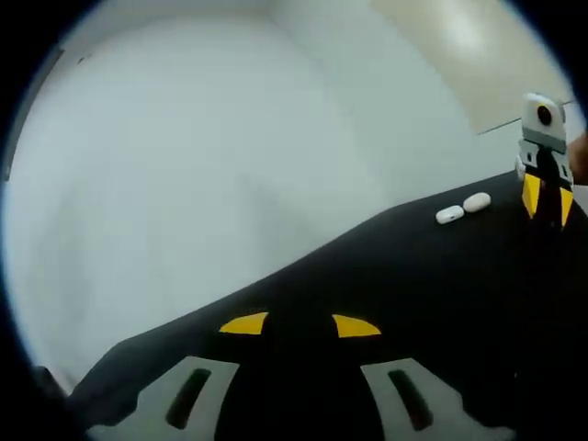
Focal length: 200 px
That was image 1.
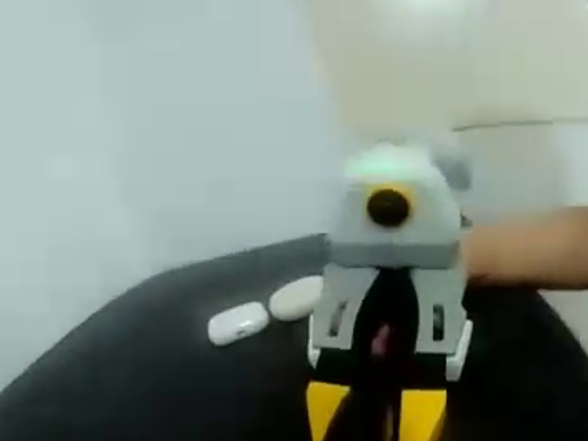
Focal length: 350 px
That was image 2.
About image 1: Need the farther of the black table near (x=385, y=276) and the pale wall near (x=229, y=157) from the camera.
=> The pale wall, it's more distant.
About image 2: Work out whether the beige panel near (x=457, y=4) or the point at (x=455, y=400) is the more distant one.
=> My answer is the beige panel near (x=457, y=4).
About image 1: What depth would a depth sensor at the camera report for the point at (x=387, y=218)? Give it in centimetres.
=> Estimated at 61.9 cm.
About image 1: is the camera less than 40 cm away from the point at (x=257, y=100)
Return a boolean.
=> False
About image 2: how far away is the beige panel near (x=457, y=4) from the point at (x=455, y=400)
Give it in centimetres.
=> Close to 69.0 cm.
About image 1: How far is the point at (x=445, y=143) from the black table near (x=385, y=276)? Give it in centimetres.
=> 61.0 cm
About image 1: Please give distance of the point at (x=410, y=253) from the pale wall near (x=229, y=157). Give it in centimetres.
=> Roughly 56.2 cm.
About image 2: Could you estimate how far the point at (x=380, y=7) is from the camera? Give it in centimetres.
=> 57.4 cm from the camera.
